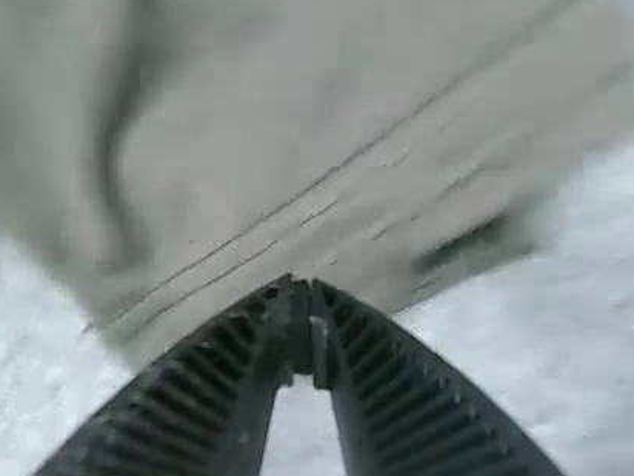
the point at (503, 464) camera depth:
8.8 cm
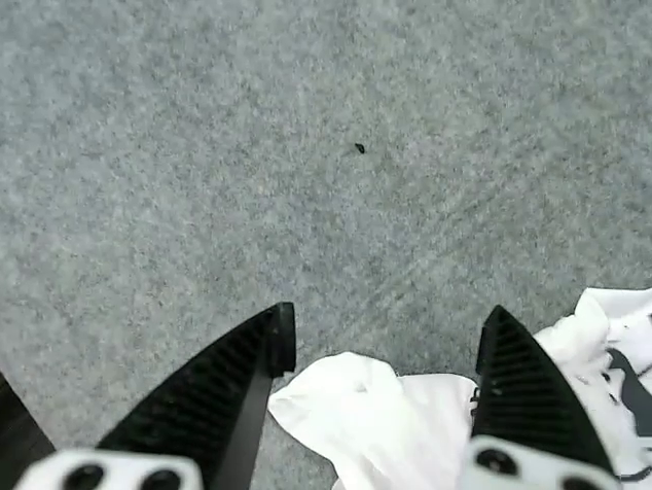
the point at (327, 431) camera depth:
22.8 cm
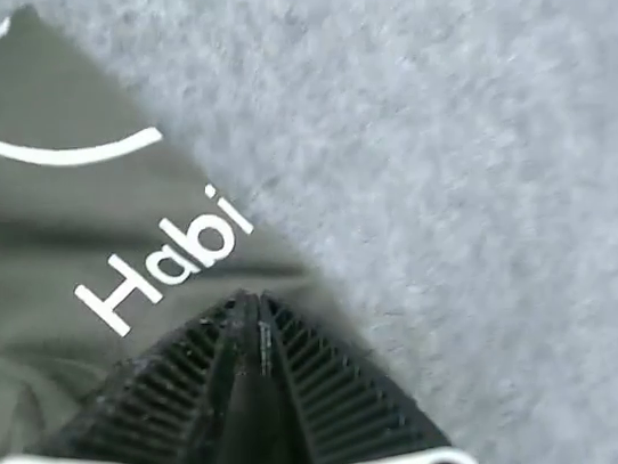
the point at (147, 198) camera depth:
14.8 cm
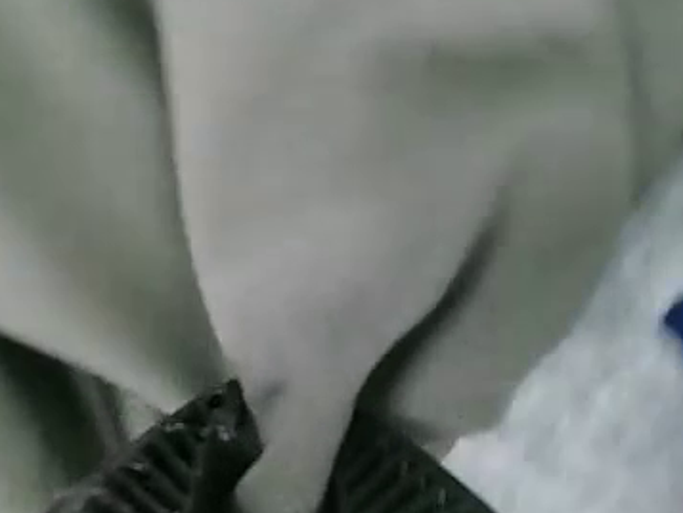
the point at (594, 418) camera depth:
19.7 cm
